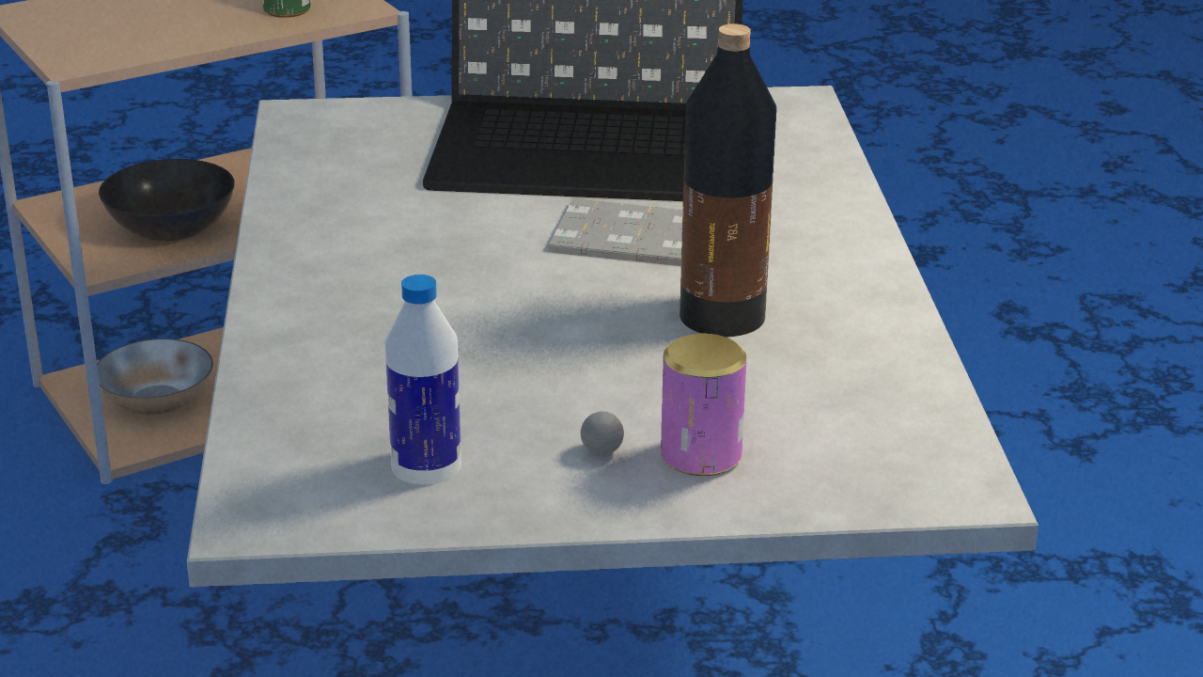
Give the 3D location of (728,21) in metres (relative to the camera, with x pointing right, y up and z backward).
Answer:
(0.155, 0.387, -2.485)

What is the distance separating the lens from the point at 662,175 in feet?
7.73

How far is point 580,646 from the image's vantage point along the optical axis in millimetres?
2628

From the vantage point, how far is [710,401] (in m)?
1.79

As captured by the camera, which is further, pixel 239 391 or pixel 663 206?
pixel 663 206

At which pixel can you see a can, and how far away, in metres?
(703, 403), 1.790 metres

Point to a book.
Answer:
(620, 232)

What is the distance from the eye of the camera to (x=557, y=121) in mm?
2485

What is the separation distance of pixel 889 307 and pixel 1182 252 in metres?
1.68

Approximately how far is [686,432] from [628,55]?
0.82 metres

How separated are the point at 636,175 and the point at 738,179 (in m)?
0.40

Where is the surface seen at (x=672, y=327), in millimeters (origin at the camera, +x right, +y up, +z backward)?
(72, 11, -2068)

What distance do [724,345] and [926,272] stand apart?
178.5cm

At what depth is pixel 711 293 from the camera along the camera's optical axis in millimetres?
2031

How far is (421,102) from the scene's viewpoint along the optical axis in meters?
2.56

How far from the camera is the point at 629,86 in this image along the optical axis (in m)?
2.52

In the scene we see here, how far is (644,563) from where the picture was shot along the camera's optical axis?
175.7 cm

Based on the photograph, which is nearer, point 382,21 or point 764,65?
point 382,21

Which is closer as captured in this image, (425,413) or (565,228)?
(425,413)
